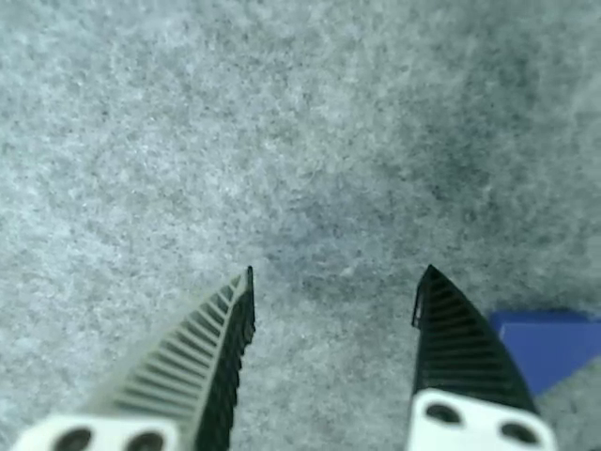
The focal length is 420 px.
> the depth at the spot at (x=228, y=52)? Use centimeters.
11.4
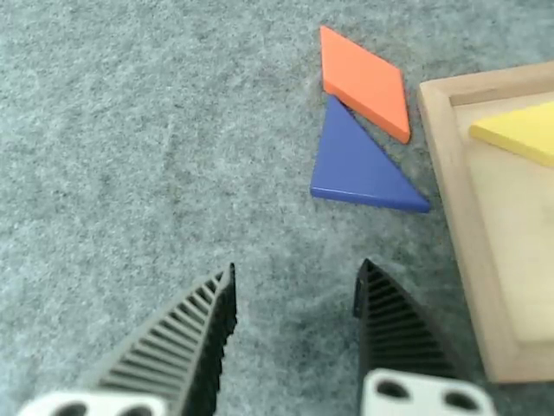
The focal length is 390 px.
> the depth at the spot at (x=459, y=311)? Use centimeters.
14.7
